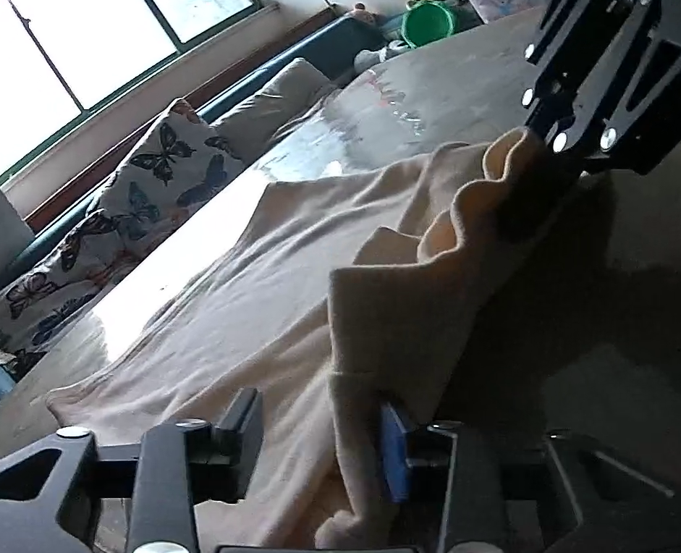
The z-distance from the camera to the spot at (x=30, y=269) is 1.7 meters.
The photo places the spot at (x=42, y=350) at a depth of 1.5 meters.
From the look of it, the spot at (x=292, y=164) is 0.6 meters from the camera.
Along the optical axis, the spot at (x=203, y=119) is offset behind the spot at (x=568, y=488) by 2.0 meters.
Looking through the camera, the spot at (x=417, y=21) is about 2.2 meters away.
